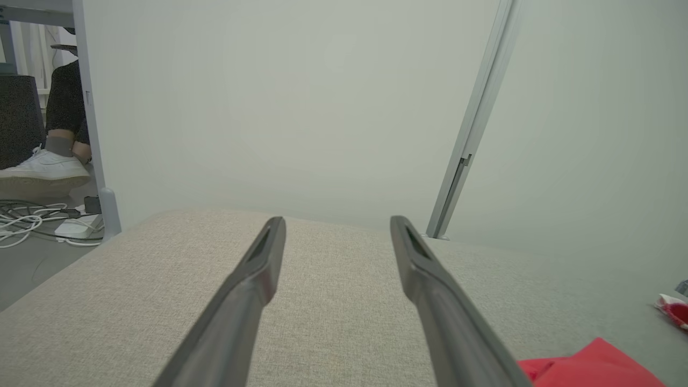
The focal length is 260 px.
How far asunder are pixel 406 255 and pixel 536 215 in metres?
0.927

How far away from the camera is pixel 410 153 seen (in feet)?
2.410

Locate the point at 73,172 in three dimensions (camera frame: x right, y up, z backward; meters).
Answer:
(-1.203, 0.142, -1.104)

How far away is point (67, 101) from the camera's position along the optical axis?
113.9cm

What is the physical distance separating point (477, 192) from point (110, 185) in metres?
1.105

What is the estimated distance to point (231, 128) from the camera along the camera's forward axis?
0.689 meters

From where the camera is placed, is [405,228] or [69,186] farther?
[69,186]

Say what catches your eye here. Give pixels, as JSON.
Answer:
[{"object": "cloth", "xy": [599, 367]}]

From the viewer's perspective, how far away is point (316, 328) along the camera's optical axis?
0.258m

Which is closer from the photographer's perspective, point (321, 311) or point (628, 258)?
point (321, 311)

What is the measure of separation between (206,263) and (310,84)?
1.673 ft

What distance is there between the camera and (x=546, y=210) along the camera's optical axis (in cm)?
80.4

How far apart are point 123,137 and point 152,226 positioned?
0.472 meters

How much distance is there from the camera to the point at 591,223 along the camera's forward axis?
81.7 centimetres

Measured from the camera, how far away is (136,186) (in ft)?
2.482

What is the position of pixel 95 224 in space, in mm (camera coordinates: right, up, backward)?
(-1037, -81, -1044)

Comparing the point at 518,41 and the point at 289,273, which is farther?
the point at 518,41

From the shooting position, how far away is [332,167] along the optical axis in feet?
2.421
